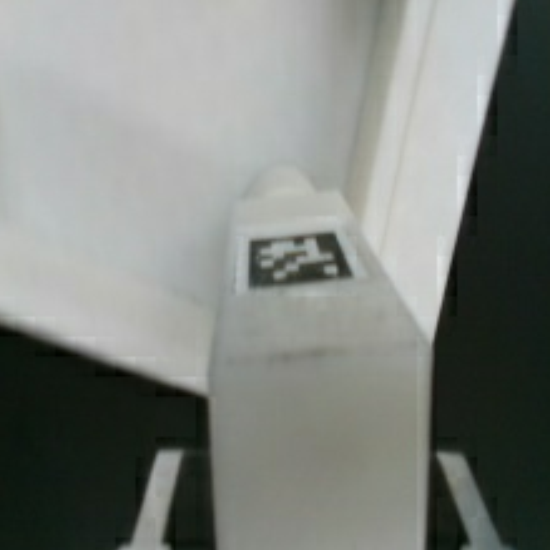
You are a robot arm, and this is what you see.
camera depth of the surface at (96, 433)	15 cm
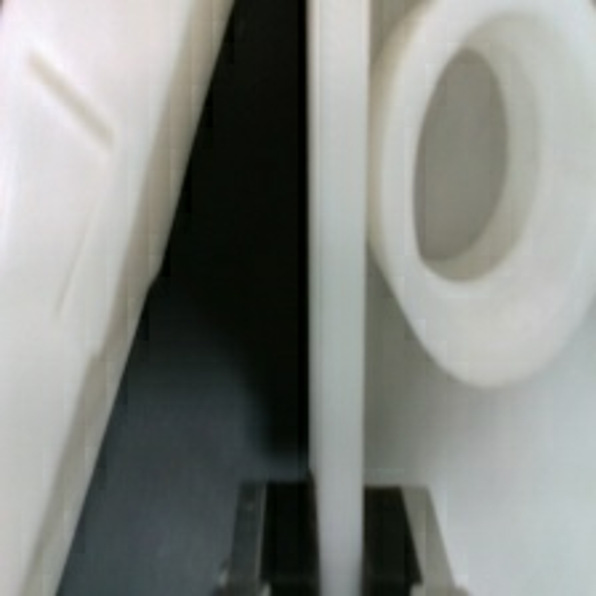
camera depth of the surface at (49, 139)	6 cm
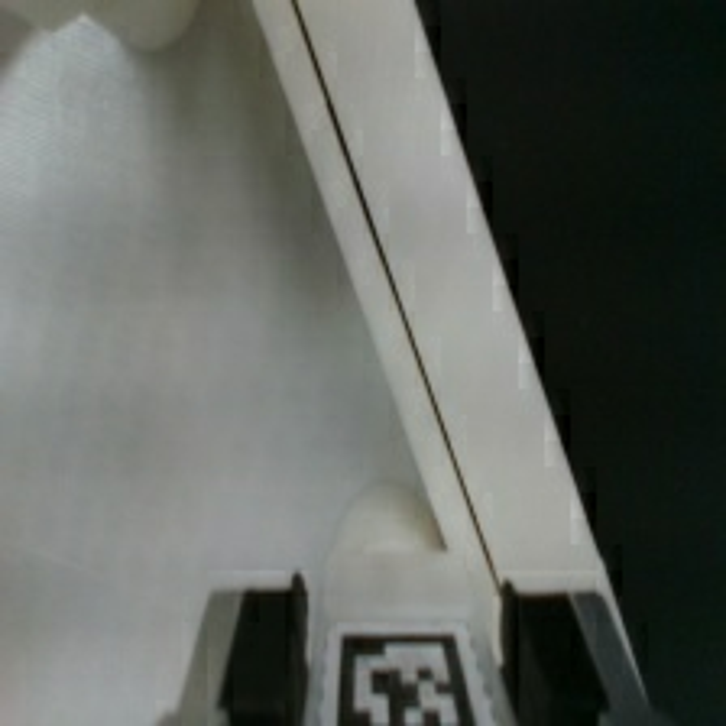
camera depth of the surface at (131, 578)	14 cm
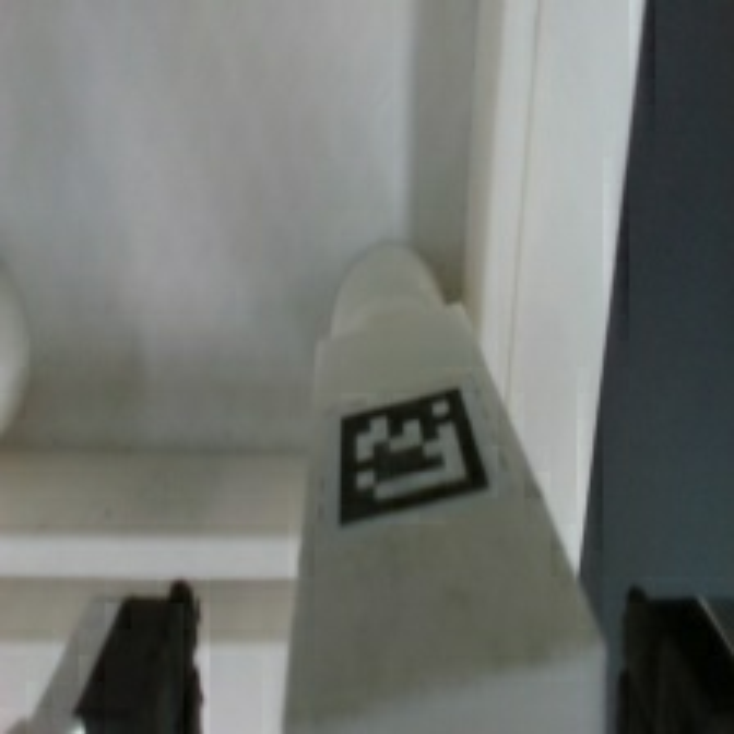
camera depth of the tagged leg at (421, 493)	7 cm
